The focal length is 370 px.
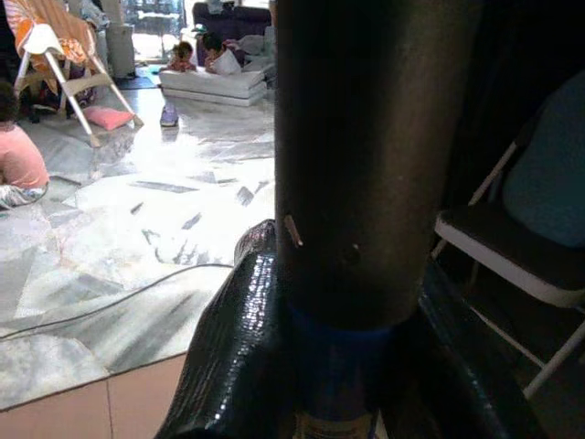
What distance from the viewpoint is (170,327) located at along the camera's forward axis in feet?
3.795

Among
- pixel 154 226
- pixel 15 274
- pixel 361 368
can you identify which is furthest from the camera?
pixel 154 226

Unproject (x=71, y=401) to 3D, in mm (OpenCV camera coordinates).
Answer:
(-556, 472, 943)

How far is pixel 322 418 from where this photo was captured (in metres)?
0.070

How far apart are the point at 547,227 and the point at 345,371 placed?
108.9cm

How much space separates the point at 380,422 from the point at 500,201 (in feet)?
3.940

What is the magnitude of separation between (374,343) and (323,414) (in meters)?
0.021

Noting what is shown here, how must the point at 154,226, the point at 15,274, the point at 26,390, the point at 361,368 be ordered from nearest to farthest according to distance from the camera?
the point at 361,368 → the point at 26,390 → the point at 15,274 → the point at 154,226

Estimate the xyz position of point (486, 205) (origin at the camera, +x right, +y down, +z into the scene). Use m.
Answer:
(0.566, -0.027, 1.079)

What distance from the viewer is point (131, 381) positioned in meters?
0.995

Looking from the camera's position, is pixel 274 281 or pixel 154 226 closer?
pixel 274 281

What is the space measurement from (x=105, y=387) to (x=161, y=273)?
18.03 inches

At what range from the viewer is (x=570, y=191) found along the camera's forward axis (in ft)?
2.955

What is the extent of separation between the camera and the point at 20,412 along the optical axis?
36.02 inches

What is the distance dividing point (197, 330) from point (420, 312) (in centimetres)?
3.7

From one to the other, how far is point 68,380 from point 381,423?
116.7cm

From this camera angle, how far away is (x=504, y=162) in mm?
1066

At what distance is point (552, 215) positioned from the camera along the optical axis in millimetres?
934

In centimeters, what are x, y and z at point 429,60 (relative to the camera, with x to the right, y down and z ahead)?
(2.0, -2.2, 5.3)

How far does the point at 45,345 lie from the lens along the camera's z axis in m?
1.070

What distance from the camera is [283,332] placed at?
6.1 centimetres

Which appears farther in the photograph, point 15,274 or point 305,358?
point 15,274

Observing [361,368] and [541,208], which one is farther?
[541,208]
